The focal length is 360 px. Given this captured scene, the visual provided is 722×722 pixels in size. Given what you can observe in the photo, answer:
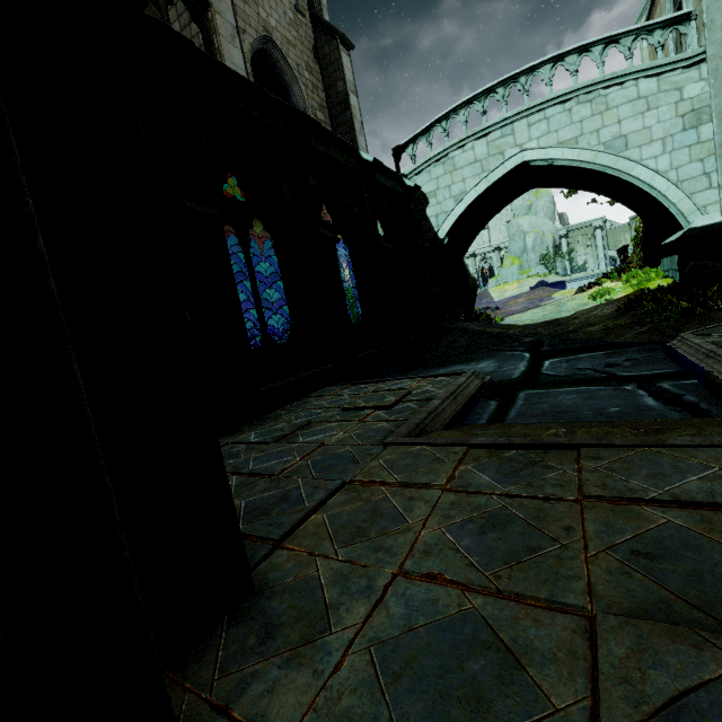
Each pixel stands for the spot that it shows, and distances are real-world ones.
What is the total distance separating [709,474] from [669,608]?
110 centimetres

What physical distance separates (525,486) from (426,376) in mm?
4398

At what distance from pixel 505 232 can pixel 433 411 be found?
4903 cm

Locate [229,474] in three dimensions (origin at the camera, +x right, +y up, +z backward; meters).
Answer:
(-1.32, -1.14, -3.63)

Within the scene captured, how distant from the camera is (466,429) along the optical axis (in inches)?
161

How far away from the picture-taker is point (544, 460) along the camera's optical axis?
260 cm

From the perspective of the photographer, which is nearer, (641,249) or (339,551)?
(339,551)

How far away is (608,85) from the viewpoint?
10.5 m

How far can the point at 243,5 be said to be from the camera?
443 inches

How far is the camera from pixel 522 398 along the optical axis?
519cm

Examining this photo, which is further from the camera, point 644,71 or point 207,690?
point 644,71

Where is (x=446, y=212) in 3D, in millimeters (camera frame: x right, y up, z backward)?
(3169, 5519, -13430)

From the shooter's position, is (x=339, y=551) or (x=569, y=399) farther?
(x=569, y=399)

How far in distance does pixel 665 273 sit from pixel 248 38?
618 inches

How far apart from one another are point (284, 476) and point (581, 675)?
2.48m

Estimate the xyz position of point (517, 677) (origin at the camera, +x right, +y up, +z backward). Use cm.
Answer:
(51, -104, -119)

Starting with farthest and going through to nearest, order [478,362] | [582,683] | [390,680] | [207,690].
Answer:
[478,362] → [207,690] → [390,680] → [582,683]

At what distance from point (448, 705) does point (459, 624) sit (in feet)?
1.05

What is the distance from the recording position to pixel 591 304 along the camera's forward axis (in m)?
13.7

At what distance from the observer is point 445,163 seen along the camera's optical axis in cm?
1314

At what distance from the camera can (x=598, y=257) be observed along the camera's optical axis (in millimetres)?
41969

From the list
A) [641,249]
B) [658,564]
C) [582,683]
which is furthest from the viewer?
[641,249]

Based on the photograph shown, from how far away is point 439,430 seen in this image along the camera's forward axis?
12.6 feet
